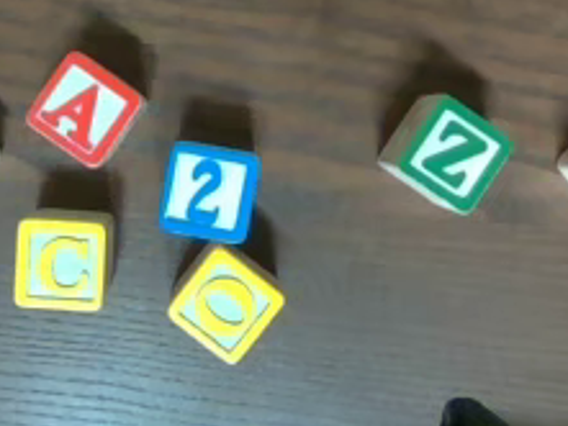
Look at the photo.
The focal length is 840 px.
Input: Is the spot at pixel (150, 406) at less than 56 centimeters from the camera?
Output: yep
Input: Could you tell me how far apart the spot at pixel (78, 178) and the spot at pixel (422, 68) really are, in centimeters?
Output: 13.2 centimeters
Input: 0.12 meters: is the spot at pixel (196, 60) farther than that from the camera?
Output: yep
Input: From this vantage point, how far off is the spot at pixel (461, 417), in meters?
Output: 0.092 meters
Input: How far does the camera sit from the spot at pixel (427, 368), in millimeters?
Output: 323 millimeters
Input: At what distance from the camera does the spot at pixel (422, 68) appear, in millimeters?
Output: 310 millimeters
